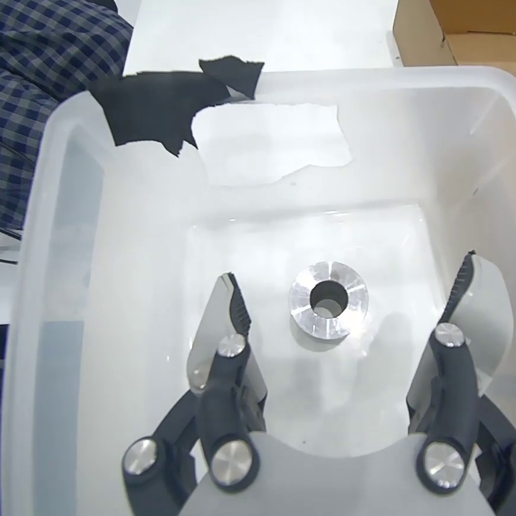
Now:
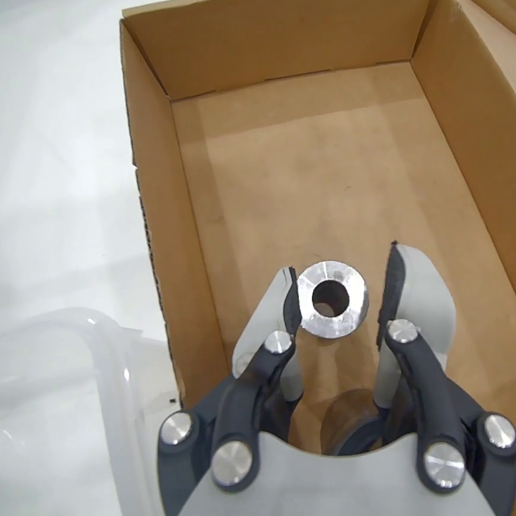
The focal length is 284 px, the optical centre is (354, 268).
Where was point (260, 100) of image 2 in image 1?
[464, 45]
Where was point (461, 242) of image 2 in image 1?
out of view
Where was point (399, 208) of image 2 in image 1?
out of view
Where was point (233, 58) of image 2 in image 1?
[459, 8]
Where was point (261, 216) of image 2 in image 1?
hidden
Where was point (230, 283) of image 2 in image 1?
hidden
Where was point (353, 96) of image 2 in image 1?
out of view
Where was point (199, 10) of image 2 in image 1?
out of view
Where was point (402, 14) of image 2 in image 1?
out of view
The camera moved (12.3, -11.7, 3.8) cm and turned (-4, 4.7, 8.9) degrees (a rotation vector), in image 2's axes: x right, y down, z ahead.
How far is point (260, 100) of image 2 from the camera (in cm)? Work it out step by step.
In image 1: (464, 45)
Lens distortion: too large to triangulate
Depth by eye: about 21.3 cm
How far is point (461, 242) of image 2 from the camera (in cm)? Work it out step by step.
In image 1: out of view, so can't triangulate
Depth by eye: about 20.6 cm
